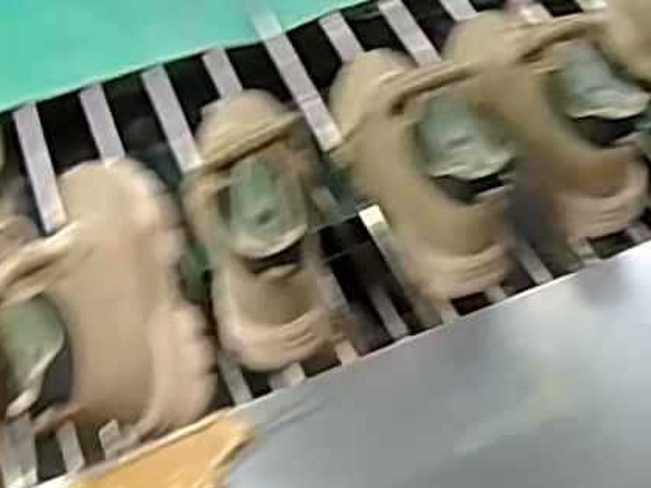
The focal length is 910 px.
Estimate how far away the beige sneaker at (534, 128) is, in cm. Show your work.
Edges: (474, 17), (628, 228)
Actual size parallel to the image plane: about 24.4 cm
Size in pixels = sqrt((628 - 474)^2 + (228 - 17)^2) = 261 px
Distance = focal length * actual size / size in pixels = 910 * 24.4 / 261 = 85.1 cm
